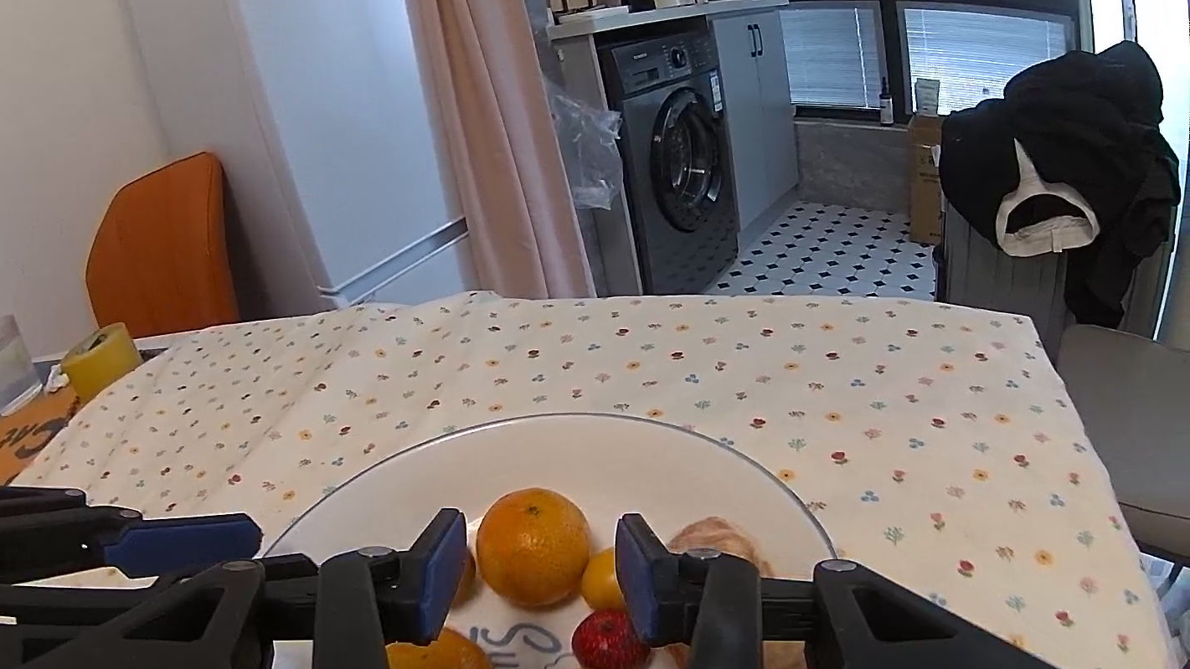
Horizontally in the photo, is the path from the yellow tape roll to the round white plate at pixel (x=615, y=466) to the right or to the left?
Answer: Right.
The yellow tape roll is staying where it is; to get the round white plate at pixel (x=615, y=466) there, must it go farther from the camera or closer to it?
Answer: Farther.
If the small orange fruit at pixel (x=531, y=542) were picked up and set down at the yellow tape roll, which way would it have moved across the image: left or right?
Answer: Left.
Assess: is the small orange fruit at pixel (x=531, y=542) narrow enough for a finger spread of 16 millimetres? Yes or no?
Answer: No.
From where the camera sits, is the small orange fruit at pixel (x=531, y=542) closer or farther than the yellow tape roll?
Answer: Closer.
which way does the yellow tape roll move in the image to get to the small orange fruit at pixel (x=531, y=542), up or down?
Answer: Down.
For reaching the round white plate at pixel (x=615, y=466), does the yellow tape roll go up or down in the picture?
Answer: Down.
